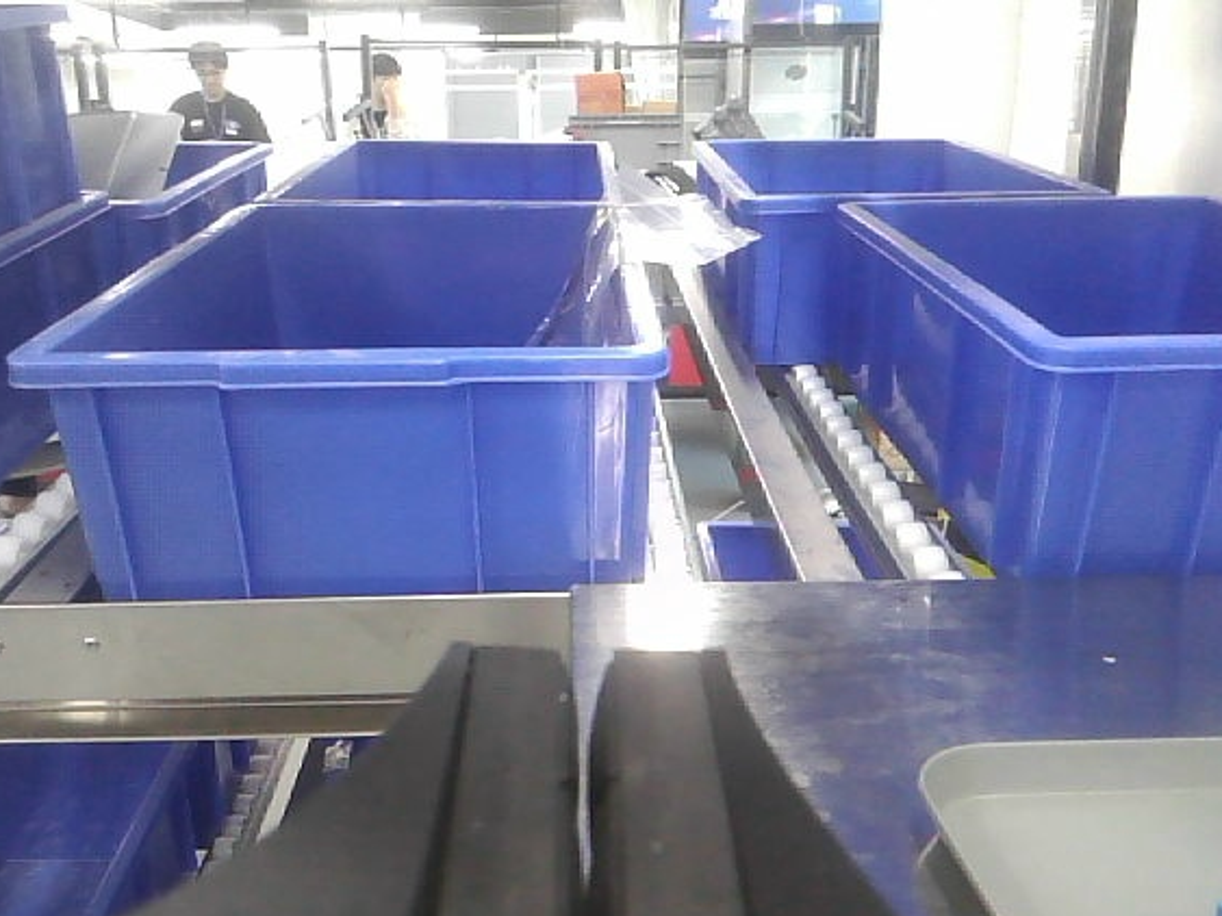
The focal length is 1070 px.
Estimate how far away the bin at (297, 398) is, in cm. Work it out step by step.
Physical size ≈ 31.3 cm
Endpoints: (55, 404), (652, 391)
Apparent size = √((652 − 55)² + (404 − 391)²) = 597 px
Depth = focal length × physical size ÷ apparent size = 1070 × 31.3 ÷ 597 = 56.1 cm
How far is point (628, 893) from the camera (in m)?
0.079
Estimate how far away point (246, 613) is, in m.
0.614
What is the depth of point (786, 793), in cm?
9.4
